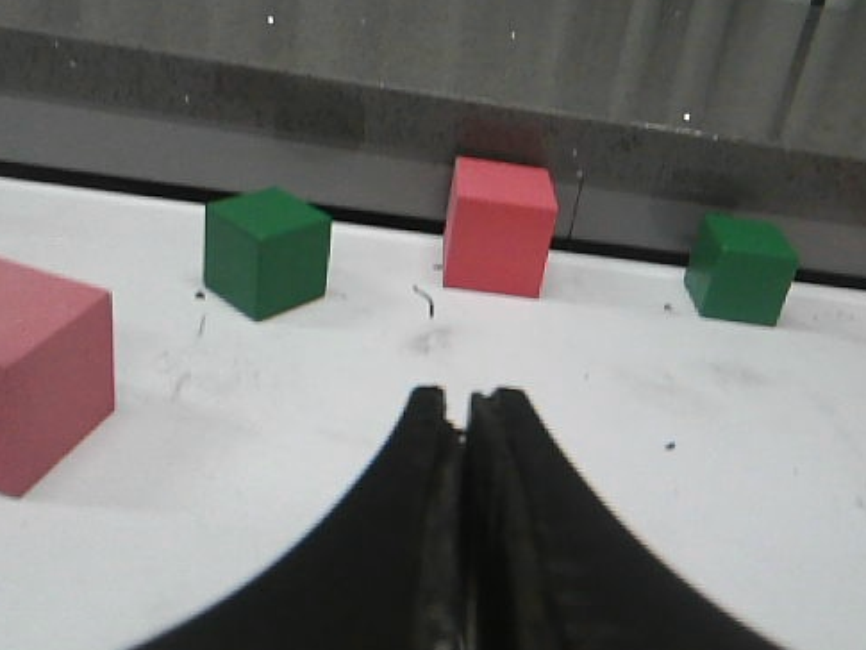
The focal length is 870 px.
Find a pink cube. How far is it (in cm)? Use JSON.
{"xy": [9, 384], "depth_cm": 31.1}
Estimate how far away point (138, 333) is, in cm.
43.6
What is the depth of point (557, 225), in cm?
59.2
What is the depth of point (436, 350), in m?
0.464
